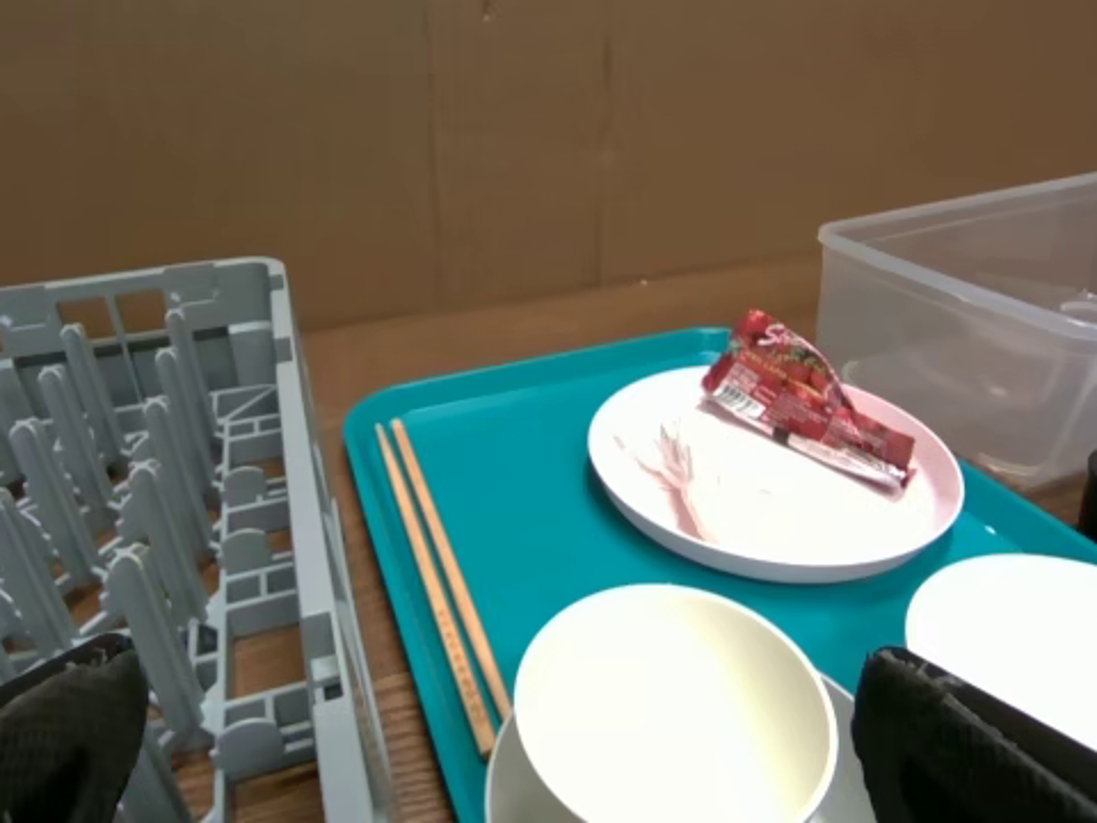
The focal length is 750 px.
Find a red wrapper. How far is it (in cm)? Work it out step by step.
Pixel: (810, 398)
Edges: (726, 351), (911, 477)
Span in pixels = √((911 − 726)² + (477 − 351)²) = 224 px
Real span ≈ 12.6 cm
Distance = focal length × real span ÷ span in pixels = 750 × 12.6 ÷ 224 = 42.2 cm
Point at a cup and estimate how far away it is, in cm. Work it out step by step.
Pixel: (673, 696)
Edges: (515, 704), (833, 704)
Span in pixels = 833 − 515 = 318 px
Real span ≈ 7.6 cm
Distance = focal length × real span ÷ span in pixels = 750 × 7.6 ÷ 318 = 17.9 cm
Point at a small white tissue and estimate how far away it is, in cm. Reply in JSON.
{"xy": [673, 467], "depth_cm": 40.8}
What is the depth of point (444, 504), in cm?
39.5
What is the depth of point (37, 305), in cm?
42.5
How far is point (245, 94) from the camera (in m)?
0.50
